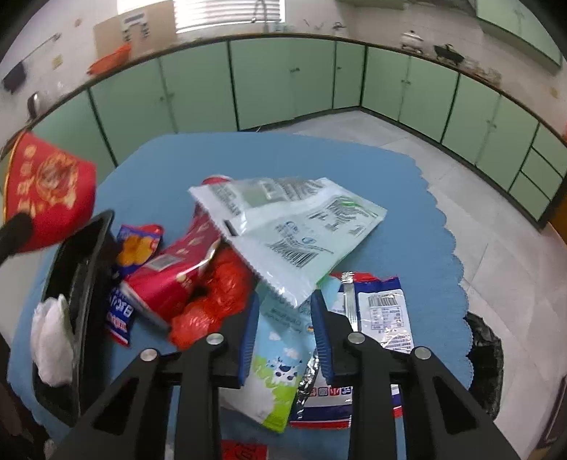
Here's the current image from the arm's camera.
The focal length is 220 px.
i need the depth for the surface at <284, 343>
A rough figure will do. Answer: 5 inches
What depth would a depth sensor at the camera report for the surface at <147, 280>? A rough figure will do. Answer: 5 inches
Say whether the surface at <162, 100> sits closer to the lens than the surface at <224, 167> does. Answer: No
